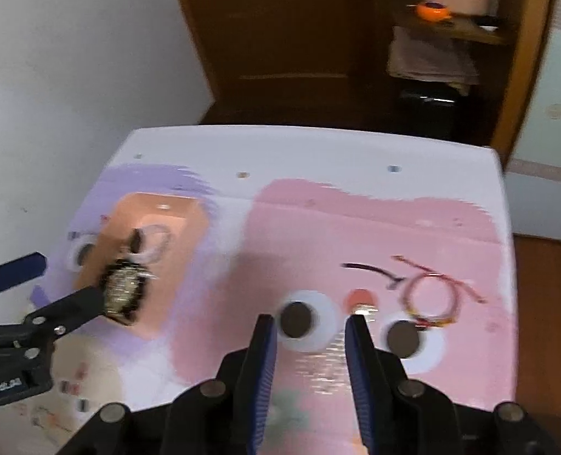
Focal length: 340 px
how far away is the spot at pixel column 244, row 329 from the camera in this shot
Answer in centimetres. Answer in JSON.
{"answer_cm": 34.4}

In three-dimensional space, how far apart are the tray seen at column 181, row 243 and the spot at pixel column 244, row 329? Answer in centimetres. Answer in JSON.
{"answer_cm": 12.5}

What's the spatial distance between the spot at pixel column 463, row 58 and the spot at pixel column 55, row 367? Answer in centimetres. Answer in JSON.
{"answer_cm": 128.9}

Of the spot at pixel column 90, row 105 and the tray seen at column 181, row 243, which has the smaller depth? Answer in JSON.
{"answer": "tray seen at column 181, row 243"}

